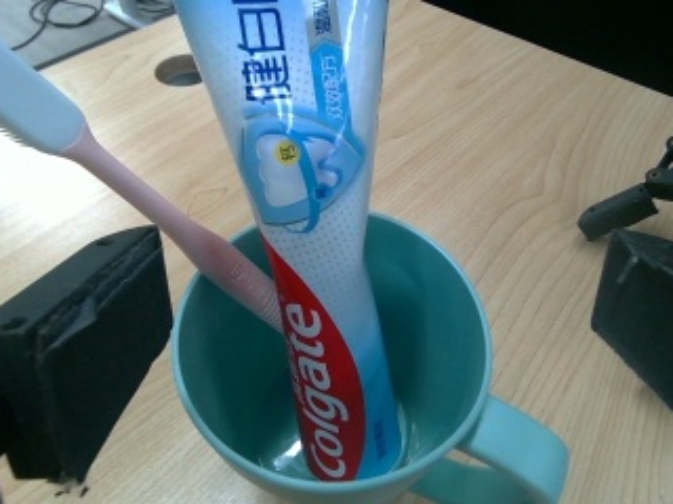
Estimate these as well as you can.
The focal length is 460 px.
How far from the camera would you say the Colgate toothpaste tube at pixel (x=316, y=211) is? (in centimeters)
10.9 cm

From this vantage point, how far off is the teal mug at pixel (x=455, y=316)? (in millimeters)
144 mm

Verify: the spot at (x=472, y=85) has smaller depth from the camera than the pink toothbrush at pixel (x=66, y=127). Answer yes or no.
no

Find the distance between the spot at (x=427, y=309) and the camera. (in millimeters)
158 mm

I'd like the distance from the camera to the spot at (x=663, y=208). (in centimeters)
29.7 cm

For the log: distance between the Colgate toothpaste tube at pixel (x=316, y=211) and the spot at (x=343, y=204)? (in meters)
0.007 m

